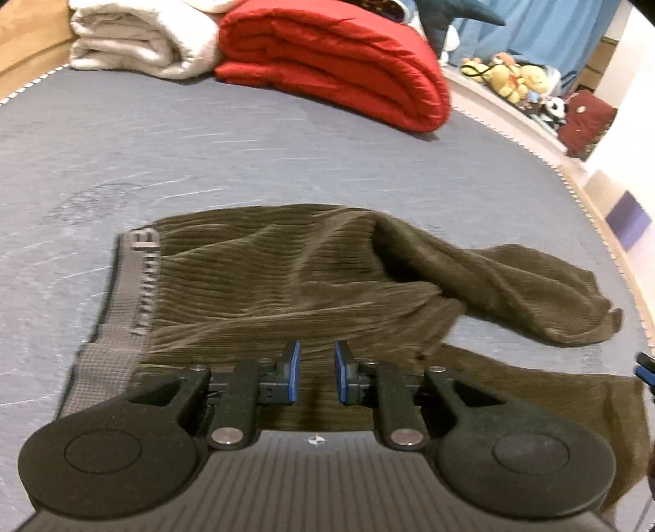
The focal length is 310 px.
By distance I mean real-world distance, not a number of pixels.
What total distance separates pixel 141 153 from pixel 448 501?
0.523 meters

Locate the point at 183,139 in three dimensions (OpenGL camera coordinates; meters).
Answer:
(-0.229, 0.230, -0.445)

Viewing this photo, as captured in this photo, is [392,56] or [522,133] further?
[522,133]

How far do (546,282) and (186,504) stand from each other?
56.9cm

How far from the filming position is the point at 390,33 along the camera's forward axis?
0.523 metres

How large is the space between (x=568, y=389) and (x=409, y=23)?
957 millimetres

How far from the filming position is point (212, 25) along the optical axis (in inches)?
21.23

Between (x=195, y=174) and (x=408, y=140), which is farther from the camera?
(x=408, y=140)

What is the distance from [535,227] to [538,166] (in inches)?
28.41

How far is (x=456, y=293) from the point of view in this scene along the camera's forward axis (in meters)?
0.338

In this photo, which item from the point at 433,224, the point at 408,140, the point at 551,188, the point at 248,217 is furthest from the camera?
the point at 551,188

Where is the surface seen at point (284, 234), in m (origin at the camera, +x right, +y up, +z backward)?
(-0.036, 0.043, -0.324)

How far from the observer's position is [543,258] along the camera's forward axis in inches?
19.01

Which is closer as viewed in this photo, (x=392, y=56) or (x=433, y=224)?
(x=433, y=224)

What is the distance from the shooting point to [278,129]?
0.539 metres

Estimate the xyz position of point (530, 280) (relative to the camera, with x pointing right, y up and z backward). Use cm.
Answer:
(33.7, -0.9, -40.1)

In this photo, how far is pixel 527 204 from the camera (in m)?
0.695

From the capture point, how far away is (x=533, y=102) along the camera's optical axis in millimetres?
1084

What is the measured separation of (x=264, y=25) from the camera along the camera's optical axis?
20.51 inches

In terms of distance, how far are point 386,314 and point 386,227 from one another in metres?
0.100

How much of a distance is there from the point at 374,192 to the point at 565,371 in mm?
438

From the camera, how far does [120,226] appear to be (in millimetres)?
306

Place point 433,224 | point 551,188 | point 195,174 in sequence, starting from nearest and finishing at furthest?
1. point 195,174
2. point 433,224
3. point 551,188
